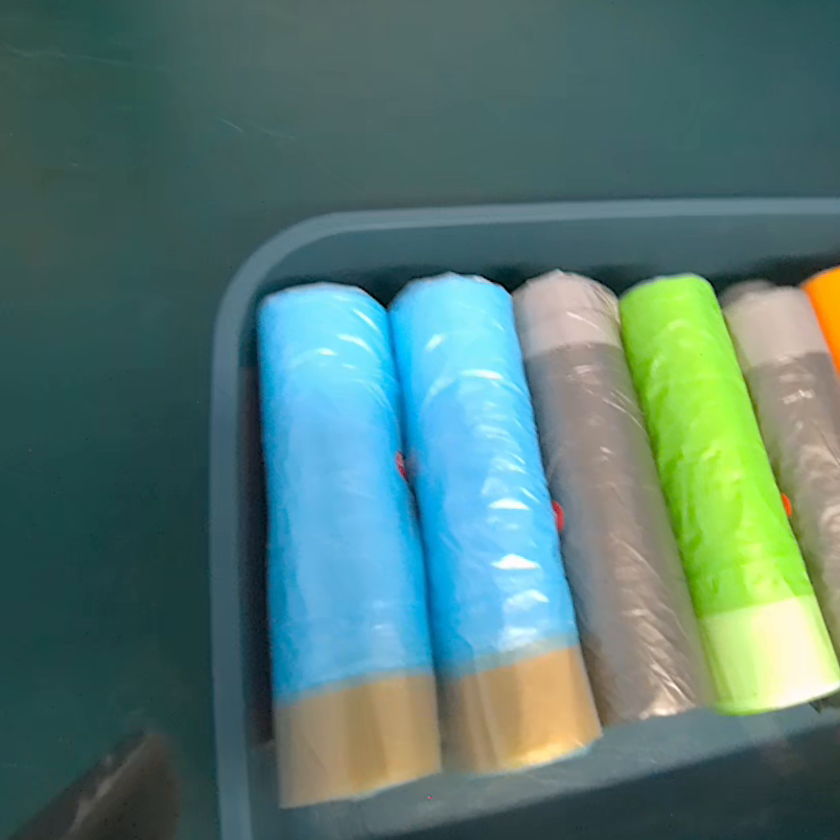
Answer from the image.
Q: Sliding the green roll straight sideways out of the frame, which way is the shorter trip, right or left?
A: right
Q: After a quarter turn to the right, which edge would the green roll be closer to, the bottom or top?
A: bottom
